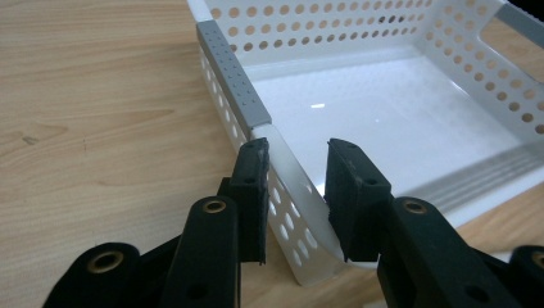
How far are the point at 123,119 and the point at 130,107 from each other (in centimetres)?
1.3

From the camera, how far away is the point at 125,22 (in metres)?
0.276

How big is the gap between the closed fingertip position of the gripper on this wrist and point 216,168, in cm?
9.3

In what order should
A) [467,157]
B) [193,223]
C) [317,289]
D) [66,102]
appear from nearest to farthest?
1. [193,223]
2. [317,289]
3. [66,102]
4. [467,157]

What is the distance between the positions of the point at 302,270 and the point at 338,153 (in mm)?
78

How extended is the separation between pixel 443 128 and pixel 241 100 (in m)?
0.221

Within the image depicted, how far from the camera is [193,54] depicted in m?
0.263

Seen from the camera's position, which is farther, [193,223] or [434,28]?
[434,28]

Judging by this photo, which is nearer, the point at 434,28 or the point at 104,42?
the point at 104,42

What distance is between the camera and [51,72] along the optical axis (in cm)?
22.1

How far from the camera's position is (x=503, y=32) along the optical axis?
0.418m

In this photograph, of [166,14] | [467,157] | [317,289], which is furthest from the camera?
[166,14]

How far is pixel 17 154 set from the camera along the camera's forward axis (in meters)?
0.176

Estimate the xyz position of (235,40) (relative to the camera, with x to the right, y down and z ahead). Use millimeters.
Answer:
(-31, -97, 236)

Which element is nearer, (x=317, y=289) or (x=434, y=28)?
(x=317, y=289)

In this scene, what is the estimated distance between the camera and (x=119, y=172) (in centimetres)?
18.0

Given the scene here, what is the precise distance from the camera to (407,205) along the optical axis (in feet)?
0.234

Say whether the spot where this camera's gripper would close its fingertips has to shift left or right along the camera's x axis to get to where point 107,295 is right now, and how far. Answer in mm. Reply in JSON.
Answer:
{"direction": "left", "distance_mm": 39}

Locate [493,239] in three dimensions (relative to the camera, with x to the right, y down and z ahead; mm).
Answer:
(159, 61, 198)

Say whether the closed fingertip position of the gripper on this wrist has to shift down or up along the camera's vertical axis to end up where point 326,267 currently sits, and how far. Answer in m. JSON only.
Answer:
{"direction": "down", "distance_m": 0.039}

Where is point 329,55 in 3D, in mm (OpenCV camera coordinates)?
(59, -102, 288)

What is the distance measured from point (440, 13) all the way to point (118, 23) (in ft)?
1.114

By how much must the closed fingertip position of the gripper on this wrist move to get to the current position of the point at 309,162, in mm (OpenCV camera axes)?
(19, -1, 99)

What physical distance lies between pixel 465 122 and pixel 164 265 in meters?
0.304

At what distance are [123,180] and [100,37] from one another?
6.31 inches

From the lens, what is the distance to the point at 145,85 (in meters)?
0.229

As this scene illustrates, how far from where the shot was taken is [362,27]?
11.08 inches
